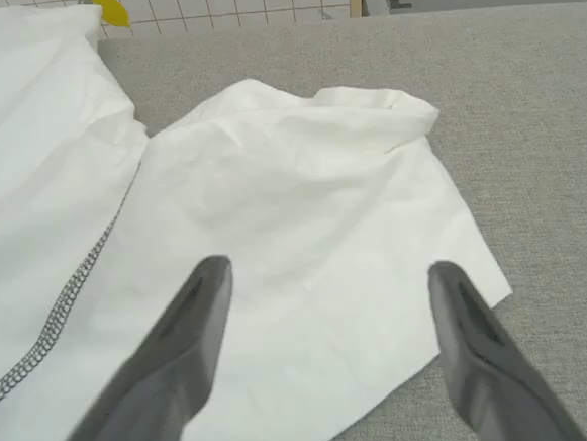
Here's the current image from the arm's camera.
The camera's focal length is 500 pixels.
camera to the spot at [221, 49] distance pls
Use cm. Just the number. 37.4
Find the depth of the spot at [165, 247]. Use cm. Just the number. 21.0
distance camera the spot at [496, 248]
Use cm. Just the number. 22.1
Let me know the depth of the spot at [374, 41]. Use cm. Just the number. 35.2
